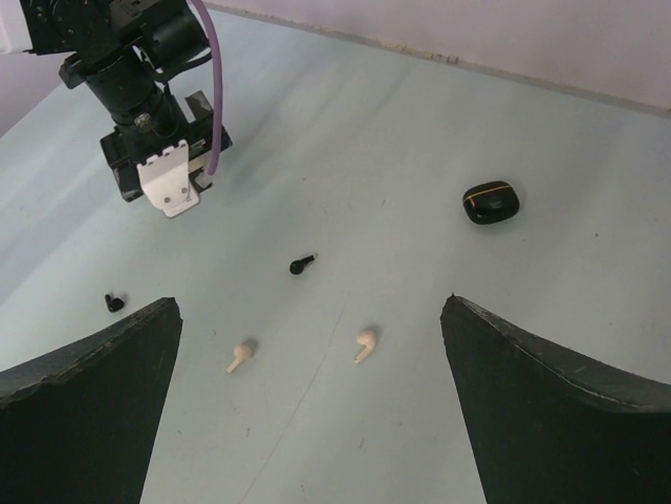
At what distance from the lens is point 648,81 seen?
0.52 meters

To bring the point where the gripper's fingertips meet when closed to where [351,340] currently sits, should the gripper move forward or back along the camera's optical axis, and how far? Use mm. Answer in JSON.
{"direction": "forward", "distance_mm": 294}

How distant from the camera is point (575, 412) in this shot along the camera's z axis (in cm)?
7.7

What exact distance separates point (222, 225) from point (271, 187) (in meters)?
0.08

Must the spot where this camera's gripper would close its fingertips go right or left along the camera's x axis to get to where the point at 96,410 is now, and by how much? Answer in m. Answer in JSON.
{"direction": "left", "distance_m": 0.041}

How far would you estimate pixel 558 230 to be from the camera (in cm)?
46.8

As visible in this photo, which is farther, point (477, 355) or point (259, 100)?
point (259, 100)

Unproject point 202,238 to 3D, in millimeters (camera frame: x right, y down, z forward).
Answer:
(-160, -16, 534)

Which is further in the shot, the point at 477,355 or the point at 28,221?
the point at 28,221

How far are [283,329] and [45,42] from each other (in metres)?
0.32

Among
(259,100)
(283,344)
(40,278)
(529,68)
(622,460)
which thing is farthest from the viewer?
(259,100)

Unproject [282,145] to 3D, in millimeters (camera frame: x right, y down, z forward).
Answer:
(-70, -140, 591)

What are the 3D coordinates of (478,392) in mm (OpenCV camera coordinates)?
(37, 37, 120)

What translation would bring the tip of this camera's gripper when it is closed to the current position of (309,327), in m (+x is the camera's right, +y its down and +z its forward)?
(-0.018, 0.058, 0.307)

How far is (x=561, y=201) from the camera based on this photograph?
19.04 inches

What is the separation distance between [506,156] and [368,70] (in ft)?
0.78

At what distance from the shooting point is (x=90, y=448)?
0.09 metres

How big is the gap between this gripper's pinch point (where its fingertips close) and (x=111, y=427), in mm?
70

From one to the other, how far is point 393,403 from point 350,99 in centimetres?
40.0

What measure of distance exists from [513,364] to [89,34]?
1.333 ft

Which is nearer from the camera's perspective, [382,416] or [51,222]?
[382,416]

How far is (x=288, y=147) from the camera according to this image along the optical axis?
58.6 cm

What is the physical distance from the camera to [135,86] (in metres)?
0.41

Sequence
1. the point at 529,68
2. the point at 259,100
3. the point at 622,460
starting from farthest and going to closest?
the point at 259,100, the point at 529,68, the point at 622,460

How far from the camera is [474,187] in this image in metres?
0.49

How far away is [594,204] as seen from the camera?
0.48 metres

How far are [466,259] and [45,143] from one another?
2.121 feet
